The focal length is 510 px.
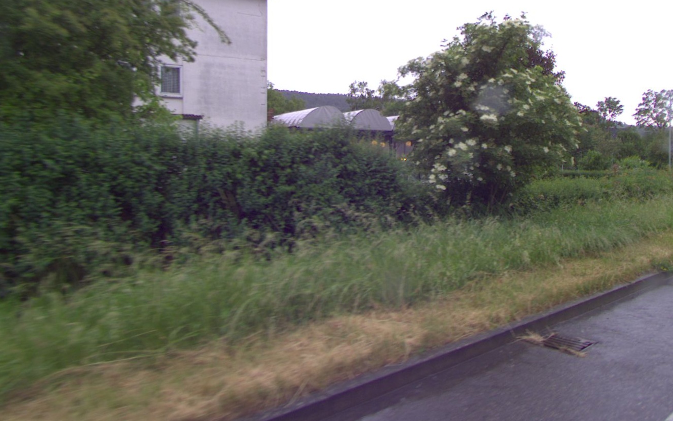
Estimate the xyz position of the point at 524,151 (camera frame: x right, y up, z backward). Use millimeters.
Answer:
(3563, 1063, -9461)

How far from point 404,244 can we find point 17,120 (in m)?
5.34

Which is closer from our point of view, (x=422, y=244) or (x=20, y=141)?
(x=20, y=141)

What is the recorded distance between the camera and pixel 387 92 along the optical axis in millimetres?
10917

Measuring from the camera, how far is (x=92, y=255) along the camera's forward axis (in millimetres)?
5829

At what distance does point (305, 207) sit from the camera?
767 cm

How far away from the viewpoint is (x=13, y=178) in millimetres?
5380

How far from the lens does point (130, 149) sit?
6068 millimetres

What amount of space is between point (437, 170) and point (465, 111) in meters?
1.16

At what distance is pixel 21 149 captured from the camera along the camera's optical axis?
5.45 metres

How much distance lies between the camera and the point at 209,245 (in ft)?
23.8

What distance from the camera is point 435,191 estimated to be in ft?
30.3

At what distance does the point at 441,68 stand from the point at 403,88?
1.05 metres

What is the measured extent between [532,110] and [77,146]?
731 centimetres

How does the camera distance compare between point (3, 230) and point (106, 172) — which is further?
point (106, 172)

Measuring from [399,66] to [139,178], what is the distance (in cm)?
599

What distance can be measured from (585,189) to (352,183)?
8599 mm

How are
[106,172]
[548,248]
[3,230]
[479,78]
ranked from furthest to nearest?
[479,78] → [548,248] → [106,172] → [3,230]

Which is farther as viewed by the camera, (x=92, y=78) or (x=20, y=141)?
(x=92, y=78)

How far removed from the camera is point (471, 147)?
906 cm

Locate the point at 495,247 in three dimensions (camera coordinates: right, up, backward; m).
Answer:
(2.22, -0.49, -7.06)

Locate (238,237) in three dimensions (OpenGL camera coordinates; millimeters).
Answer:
(-1293, -337, -6791)

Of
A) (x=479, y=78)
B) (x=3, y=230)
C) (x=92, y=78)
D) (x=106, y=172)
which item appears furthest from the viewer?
(x=479, y=78)
